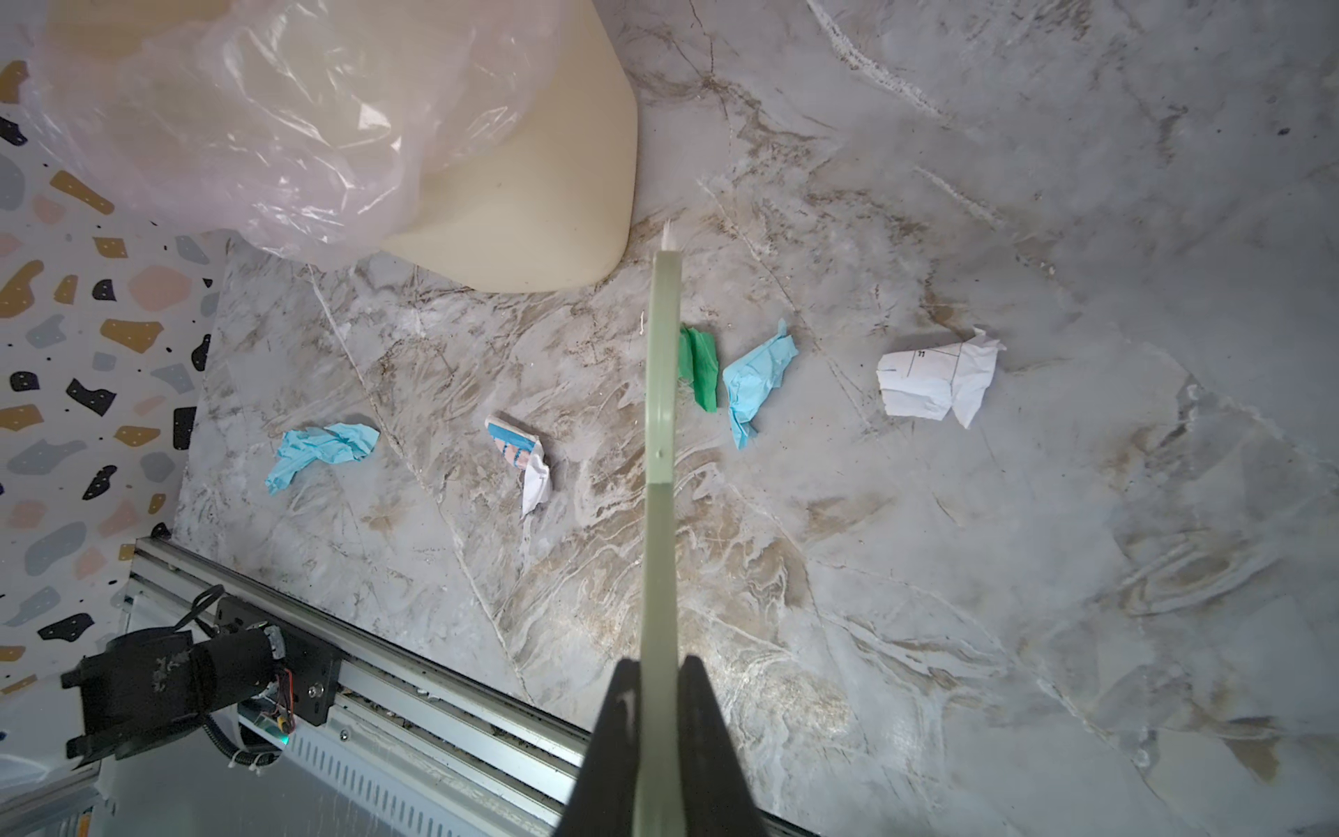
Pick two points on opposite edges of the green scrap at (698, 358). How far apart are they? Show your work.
Real size ≈ 5.3 cm
Edge pixels: (698, 330), (698, 404)
Size in pixels = 404 - 330 = 74 px
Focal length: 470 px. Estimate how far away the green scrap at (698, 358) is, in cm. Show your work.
Depth = focal length * real size / size in pixels = 470 * 5.3 / 74 = 33.7 cm
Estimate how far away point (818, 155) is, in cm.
35.2
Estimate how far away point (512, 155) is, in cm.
25.2
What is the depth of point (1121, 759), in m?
0.26
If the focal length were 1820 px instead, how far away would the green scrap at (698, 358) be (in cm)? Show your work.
Depth = focal length * real size / size in pixels = 1820 * 5.3 / 74 = 130.4 cm
